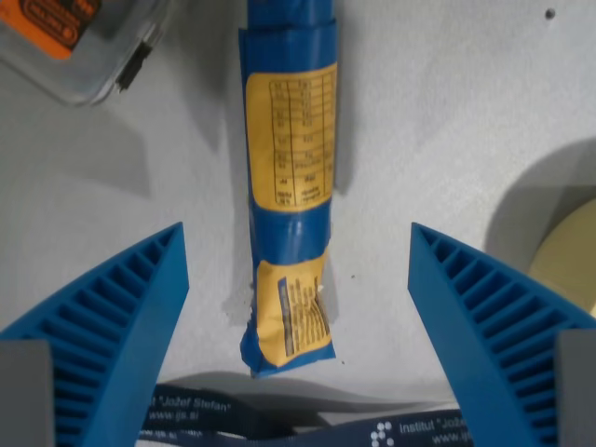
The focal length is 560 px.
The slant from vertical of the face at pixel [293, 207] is 85°.
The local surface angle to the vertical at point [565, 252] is 1°.
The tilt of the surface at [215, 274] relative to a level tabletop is 0°.
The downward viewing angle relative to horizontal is 68°.
